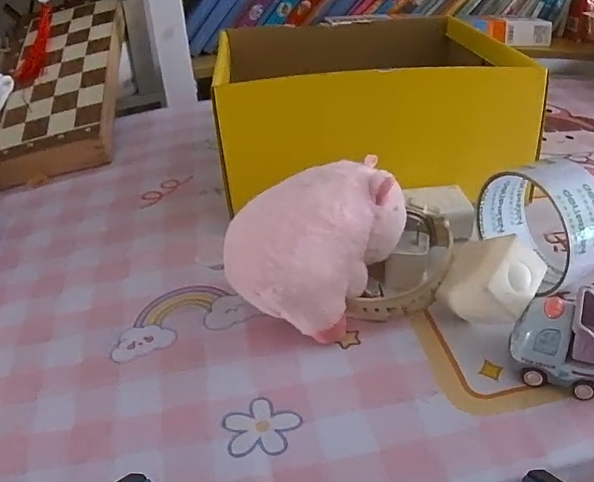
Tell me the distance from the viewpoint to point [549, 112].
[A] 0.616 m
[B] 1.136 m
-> [A]
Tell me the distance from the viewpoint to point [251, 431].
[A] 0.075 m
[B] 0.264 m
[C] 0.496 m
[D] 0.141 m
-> [B]
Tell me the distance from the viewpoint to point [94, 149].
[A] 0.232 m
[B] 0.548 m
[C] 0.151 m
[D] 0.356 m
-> [B]
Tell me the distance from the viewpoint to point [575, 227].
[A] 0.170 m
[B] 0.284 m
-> [B]
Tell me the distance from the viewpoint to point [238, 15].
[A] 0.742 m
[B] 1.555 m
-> [A]
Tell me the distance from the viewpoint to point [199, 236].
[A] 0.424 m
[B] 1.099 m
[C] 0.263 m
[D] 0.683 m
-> [A]
